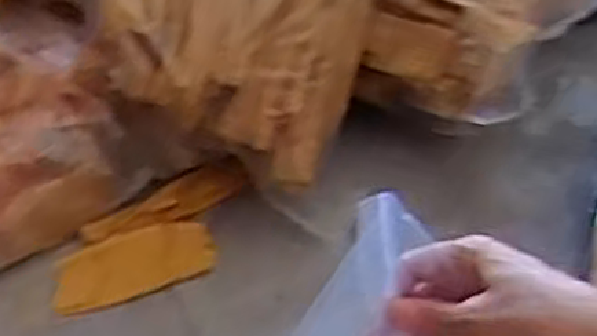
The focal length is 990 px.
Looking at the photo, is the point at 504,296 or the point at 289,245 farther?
the point at 289,245

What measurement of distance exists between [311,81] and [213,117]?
108mm

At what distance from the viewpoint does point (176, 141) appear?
106.1 centimetres

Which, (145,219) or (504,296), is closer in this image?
(504,296)

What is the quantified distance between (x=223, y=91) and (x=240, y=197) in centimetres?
14.0

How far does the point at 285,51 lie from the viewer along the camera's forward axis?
3.305ft

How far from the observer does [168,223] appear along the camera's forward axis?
1.057 m

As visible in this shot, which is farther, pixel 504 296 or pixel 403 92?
pixel 403 92

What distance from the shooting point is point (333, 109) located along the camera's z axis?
1125mm

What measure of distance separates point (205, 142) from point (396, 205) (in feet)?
1.727

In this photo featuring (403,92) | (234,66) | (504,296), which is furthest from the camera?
(403,92)

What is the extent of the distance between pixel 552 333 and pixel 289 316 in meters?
0.545

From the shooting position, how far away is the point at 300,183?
1067 millimetres

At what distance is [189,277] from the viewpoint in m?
1.033

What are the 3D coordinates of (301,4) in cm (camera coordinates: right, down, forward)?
(0.4, -17.7, 107.3)

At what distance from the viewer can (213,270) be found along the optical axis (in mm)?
1039

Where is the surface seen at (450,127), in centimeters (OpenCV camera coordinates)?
(16.7, -4.6, 112.1)

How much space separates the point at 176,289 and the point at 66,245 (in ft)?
0.433

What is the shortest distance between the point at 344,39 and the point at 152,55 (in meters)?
0.230

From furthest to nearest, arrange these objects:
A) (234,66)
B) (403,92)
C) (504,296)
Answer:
(403,92)
(234,66)
(504,296)

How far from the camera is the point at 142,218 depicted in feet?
3.543

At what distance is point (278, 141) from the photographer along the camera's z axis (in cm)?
105.5

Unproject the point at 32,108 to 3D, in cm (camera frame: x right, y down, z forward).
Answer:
(-28.8, -6.4, 104.7)
